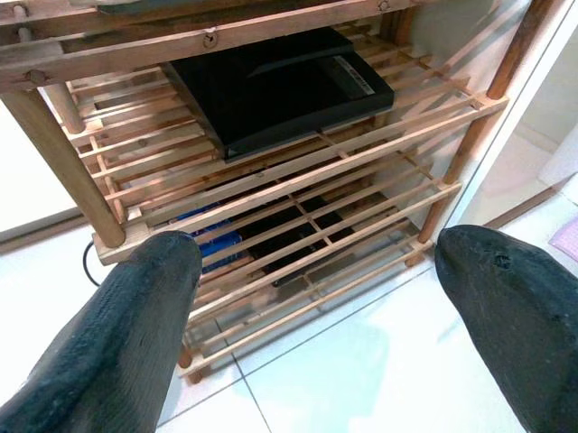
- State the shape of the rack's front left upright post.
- Cylindrical, like a round rod
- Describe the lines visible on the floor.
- Thin, dark, straight lines mark the joints between the smooth, pale tiles.
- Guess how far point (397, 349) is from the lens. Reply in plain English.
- Point (397, 349) sits about 74.3 cm away.
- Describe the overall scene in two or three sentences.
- A slatted wooden rack stands on a pale tiled floor, with a black object on an upper shelf and more dark and blue items lower down. Two dark gripper fingers reach in from the bottom left and bottom right. A pale wall edge and a bit of pink are visible on the right.
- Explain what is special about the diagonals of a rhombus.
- The diagonals of a rhombus bisect each other at right angles.
